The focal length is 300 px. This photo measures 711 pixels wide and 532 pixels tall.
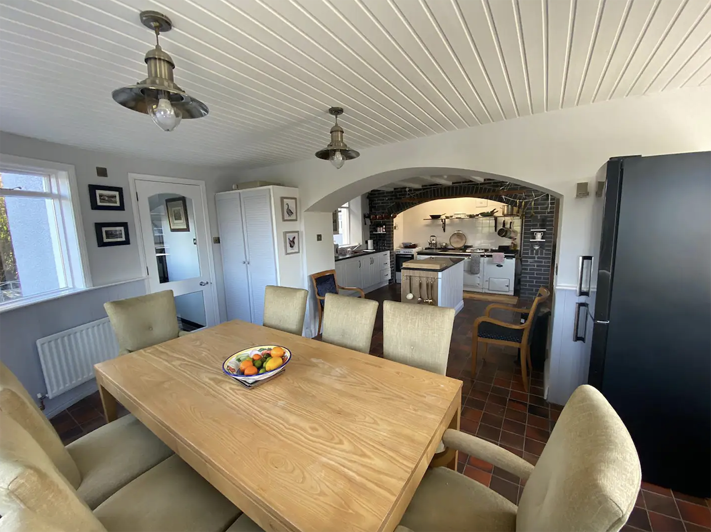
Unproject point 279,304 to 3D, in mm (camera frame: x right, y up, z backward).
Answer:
(-595, -304, -2336)

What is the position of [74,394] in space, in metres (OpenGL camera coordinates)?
(-2.47, -1.13, -2.61)

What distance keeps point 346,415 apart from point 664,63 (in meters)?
2.32

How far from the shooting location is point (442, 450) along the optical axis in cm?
136

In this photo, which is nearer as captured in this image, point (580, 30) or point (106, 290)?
point (580, 30)

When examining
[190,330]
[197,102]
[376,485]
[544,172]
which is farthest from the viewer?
[190,330]

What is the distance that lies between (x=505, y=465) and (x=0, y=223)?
355cm

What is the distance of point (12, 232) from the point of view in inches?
90.2

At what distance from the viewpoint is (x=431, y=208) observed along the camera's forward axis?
701 cm

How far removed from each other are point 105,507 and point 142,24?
177cm

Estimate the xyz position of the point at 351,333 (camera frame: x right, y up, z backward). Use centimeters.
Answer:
(-2, -44, -194)

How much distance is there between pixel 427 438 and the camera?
3.33 ft

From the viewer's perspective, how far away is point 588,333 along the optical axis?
6.20 feet

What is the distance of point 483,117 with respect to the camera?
2281mm

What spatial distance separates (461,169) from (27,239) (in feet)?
11.9

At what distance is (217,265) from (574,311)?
153 inches

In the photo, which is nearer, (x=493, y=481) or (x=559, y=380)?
(x=493, y=481)

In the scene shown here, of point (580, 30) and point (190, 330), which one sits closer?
point (580, 30)

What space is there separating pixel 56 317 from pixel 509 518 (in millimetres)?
3375

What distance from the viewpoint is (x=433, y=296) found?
375cm

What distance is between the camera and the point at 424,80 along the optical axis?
5.41 ft

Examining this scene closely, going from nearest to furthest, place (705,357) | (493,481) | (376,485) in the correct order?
(376,485) → (705,357) → (493,481)

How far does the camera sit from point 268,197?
3.29 metres
